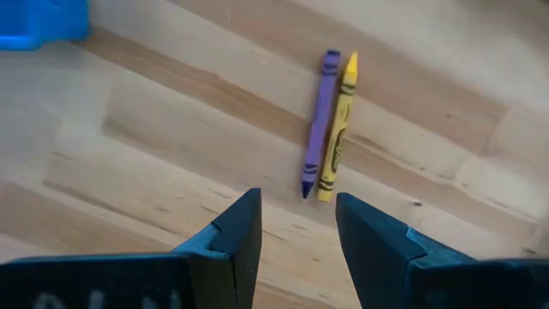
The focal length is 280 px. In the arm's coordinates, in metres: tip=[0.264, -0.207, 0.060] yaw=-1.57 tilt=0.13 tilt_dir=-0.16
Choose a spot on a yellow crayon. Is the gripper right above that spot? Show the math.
Yellow crayon: at (332, 157)
Spot straight below the gripper: (293, 157)
Offset right in the picture: about 0.023 m
Offset up in the picture: about 0.001 m
Picture right, in the arm's axes = (cos(yaw), sin(yaw)) = (cos(-1.57), sin(-1.57)) = (0.001, -1.000)
Picture up, in the arm's axes = (-sin(yaw), cos(yaw)) = (1.000, 0.001)
Move = offset right * picture right + offset up * picture up = 0.023 * (0.001, -1.000) + 0.001 * (1.000, 0.001) = (0.001, -0.023) m
New position = tip + move = (0.264, -0.207) + (0.001, -0.023) = (0.265, -0.230) m
Length of the move = sqrt(0.001^2 + (-0.023)^2) = 0.023 m
Lined up (within 0.02 m)? 0.023 >= 0.02, so no
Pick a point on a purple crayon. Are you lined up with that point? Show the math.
Purple crayon: at (313, 157)
Spot straight below the gripper: (293, 157)
Offset right in the picture: about 0.012 m
Offset up in the picture: about 0.001 m
Picture right, in the arm's axes = (cos(yaw), sin(yaw)) = (cos(-1.57), sin(-1.57)) = (0.001, -1.000)
Picture up, in the arm's axes = (-sin(yaw), cos(yaw)) = (1.000, 0.001)
Move = offset right * picture right + offset up * picture up = 0.012 * (0.001, -1.000) + 0.001 * (1.000, 0.001) = (0.001, -0.012) m
New position = tip + move = (0.264, -0.207) + (0.001, -0.012) = (0.265, -0.219) m
Length of the move = sqrt(0.001^2 + (-0.012)^2) = 0.012 m
Lined up (within 0.02 m)? 0.012 < 0.02, so yes
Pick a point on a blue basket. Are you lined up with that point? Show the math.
Blue basket: at (39, 21)
Spot straight below the gripper: (293, 157)
Offset right in the picture: about -0.102 m
Offset up in the picture: about 0.067 m
Picture right, in the arm's axes = (cos(yaw), sin(yaw)) = (cos(-1.57), sin(-1.57)) = (0.001, -1.000)
Picture up, in the arm's axes = (-sin(yaw), cos(yaw)) = (1.000, 0.001)
Move = offset right * picture right + offset up * picture up = -0.102 * (0.001, -1.000) + 0.067 * (1.000, 0.001) = (0.067, 0.102) m
New position = tip + move = (0.264, -0.207) + (0.067, 0.102) = (0.331, -0.105) m
Length of the move = sqrt(0.067^2 + 0.102^2) = 0.122 m
Lined up (within 0.02 m)? 0.122 >= 0.02, so no
